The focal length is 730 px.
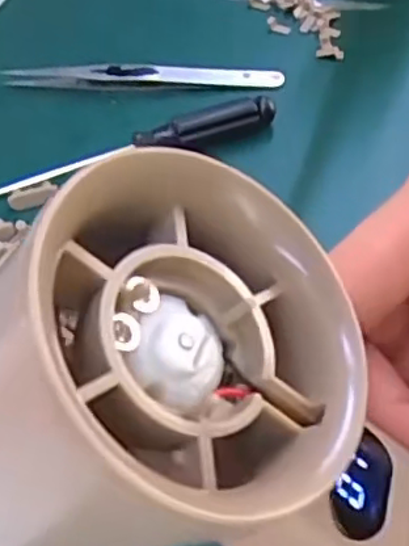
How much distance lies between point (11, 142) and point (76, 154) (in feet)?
0.102

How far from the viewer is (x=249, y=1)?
1.195 feet

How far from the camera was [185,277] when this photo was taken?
121 mm

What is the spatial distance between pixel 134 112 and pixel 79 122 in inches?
0.96

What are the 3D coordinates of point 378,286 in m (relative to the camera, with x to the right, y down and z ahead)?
(0.037, 0.003, 0.155)

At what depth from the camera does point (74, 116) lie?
1.064ft

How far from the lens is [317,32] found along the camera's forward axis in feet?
1.135

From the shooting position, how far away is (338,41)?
34.2cm

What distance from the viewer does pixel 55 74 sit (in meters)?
0.333

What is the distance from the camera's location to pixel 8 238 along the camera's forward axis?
0.278 metres

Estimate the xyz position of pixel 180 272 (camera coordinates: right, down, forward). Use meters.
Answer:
(-0.004, 0.000, 0.121)

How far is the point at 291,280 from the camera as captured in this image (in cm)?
12.8

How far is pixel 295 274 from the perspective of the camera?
0.420ft

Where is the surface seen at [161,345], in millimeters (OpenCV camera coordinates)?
(-7, 11, 114)

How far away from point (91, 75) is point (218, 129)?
72mm

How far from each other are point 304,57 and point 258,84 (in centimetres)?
3.1
